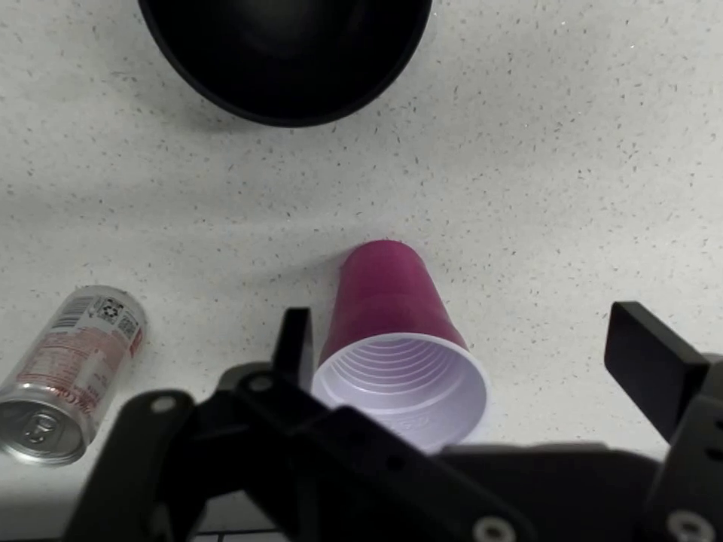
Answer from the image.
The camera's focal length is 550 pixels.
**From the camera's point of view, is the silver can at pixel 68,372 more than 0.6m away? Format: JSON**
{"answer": false}

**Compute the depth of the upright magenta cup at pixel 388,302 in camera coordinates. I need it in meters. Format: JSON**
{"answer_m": 0.281}

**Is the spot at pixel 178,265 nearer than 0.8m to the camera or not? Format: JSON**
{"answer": true}

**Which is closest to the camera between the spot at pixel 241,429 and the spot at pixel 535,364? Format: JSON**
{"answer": "spot at pixel 241,429"}

